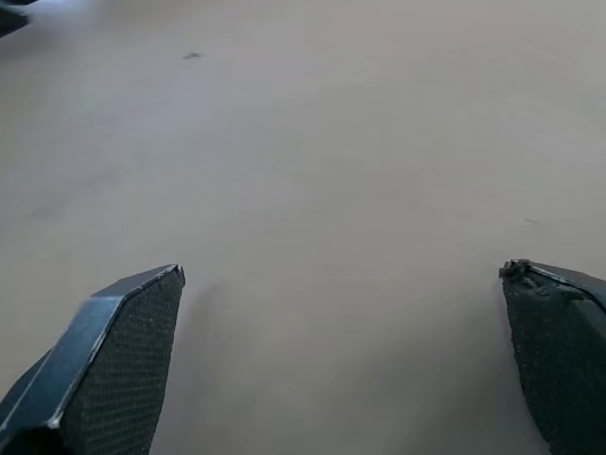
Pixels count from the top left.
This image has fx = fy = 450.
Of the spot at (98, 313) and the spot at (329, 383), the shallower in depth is the spot at (98, 313).
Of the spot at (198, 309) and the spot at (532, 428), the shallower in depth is the spot at (532, 428).
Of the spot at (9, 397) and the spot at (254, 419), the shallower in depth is the spot at (9, 397).
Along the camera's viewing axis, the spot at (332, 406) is 3.5 inches out.
